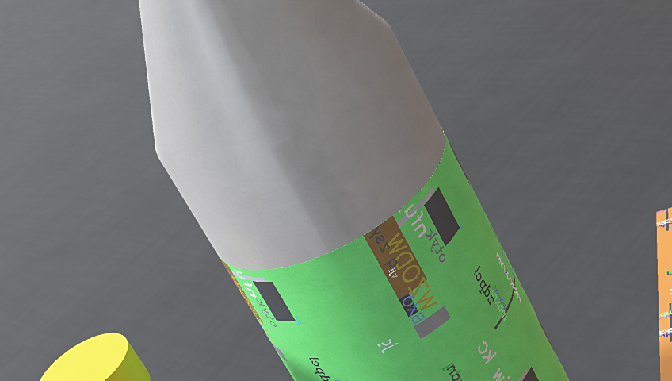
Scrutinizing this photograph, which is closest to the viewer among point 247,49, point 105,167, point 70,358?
point 247,49

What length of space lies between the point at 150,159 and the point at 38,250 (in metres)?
0.093

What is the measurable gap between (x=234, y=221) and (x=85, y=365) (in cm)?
6.4

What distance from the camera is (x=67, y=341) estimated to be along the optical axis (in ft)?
2.572

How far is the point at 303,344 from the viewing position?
1.407 feet

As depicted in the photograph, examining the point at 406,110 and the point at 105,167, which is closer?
the point at 406,110

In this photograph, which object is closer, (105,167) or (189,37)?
(189,37)

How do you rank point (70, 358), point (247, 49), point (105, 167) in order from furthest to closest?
point (105, 167) → point (70, 358) → point (247, 49)

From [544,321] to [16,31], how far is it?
857mm

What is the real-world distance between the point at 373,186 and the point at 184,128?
0.176 ft

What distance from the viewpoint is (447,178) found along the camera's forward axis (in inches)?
16.64

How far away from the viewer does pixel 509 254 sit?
2.151ft

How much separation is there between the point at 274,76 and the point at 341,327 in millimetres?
76

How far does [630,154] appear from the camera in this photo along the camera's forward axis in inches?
26.71

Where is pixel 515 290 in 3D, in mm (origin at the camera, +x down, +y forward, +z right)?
(30, 448, 54)

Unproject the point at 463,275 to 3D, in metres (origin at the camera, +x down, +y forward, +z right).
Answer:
(0.024, 0.425, 0.037)

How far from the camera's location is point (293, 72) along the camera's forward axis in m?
0.391

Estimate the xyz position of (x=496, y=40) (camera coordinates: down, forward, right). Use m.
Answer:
(-0.085, 0.849, 0.092)

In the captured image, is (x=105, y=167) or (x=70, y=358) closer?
(x=70, y=358)

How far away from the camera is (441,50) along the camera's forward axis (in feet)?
2.867

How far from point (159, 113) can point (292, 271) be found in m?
0.057

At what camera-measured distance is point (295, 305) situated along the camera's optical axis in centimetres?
41.9

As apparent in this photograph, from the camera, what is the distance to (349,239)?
1.330ft
